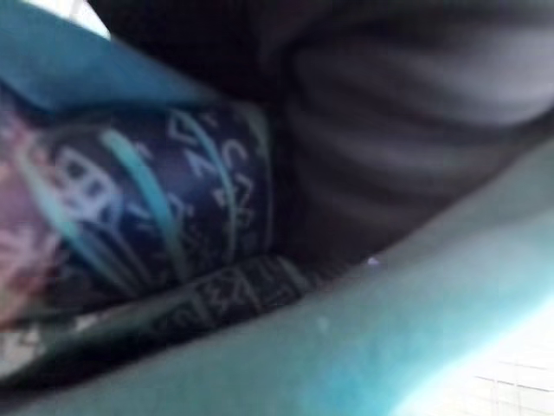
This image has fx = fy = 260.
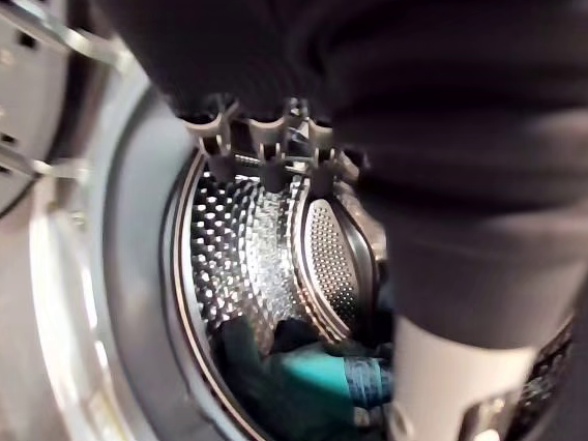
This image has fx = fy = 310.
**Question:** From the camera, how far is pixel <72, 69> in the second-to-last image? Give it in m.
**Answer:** 0.059

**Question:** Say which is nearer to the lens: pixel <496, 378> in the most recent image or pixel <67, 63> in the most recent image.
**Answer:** pixel <496, 378> in the most recent image

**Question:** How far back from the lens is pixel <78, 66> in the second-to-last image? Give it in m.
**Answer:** 0.059

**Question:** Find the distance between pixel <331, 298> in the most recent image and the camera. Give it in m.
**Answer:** 0.667

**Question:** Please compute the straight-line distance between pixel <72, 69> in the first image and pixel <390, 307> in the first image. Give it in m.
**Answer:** 0.084

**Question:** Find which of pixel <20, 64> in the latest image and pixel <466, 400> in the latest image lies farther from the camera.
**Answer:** pixel <20, 64> in the latest image

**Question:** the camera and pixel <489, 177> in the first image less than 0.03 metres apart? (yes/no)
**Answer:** No.

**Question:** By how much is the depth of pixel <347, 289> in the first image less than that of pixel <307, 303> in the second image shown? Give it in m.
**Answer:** 0.568

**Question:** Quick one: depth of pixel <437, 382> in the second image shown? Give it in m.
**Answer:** 0.068

